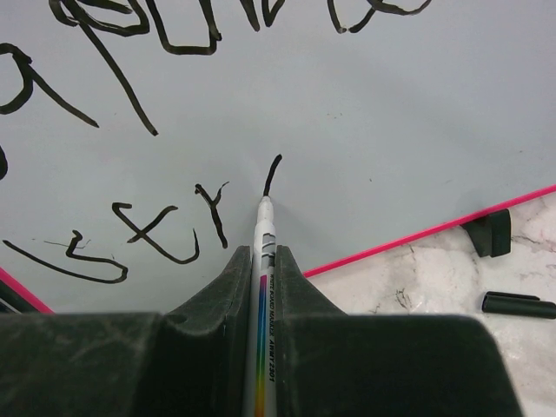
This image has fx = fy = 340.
**Is the black clip at (489, 232)'s width under 6 centimetres? Write 1 for yes and 0 for no.**
1

